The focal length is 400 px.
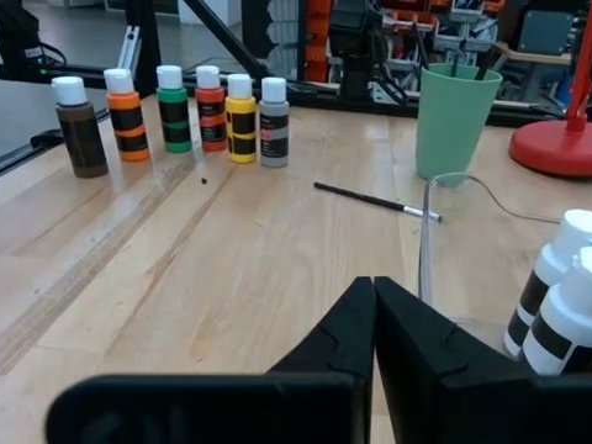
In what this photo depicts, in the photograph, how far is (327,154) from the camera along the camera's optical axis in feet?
1.745

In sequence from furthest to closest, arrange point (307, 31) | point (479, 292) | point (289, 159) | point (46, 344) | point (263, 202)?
point (307, 31), point (289, 159), point (263, 202), point (479, 292), point (46, 344)

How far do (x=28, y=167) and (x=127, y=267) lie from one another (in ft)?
0.790

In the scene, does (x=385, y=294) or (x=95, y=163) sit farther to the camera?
(x=95, y=163)

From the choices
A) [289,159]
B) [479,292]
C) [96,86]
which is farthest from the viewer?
[96,86]

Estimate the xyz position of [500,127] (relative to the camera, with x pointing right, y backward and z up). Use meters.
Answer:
(0.347, -0.654, 0.161)

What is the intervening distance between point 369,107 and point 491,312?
47.3 cm

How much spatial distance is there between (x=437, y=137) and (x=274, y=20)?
238.6cm

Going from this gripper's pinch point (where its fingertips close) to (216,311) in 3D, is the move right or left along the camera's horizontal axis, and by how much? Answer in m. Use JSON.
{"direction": "left", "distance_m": 0.076}

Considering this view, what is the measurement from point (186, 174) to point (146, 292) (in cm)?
19.7

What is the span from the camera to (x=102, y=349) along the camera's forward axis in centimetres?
26.1

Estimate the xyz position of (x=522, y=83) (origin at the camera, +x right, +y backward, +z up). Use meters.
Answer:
(1.339, -2.258, 0.822)

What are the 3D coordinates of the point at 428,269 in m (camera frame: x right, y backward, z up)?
(0.112, -0.329, -0.040)

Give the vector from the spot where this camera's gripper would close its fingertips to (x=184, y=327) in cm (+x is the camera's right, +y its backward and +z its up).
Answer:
(-9.5, -16.9, -5.2)

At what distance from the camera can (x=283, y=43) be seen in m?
2.555

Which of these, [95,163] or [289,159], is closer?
[95,163]

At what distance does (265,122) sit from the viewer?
0.471 meters

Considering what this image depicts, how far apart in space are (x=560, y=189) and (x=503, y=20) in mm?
1866

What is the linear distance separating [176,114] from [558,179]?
1.589 ft

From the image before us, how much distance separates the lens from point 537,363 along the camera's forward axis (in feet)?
0.646

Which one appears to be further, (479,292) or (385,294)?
(479,292)

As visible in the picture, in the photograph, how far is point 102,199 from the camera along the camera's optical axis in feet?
1.374

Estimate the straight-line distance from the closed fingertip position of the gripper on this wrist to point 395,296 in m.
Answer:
0.019

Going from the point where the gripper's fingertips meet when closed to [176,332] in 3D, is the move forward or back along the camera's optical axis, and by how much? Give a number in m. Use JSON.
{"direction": "forward", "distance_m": 0.165}

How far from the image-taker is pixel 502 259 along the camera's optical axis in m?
0.345

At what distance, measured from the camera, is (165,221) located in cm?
38.6

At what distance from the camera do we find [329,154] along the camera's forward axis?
53.2 centimetres
